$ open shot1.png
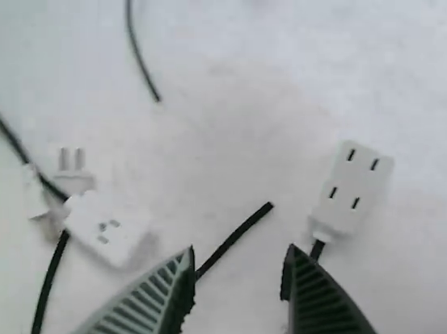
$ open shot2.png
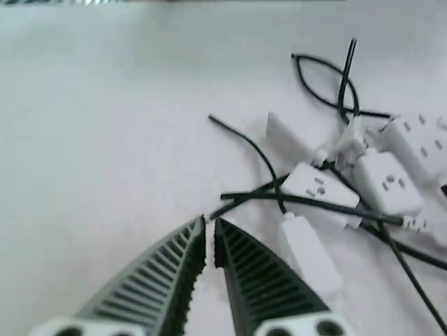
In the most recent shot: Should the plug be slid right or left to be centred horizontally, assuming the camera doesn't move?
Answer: left
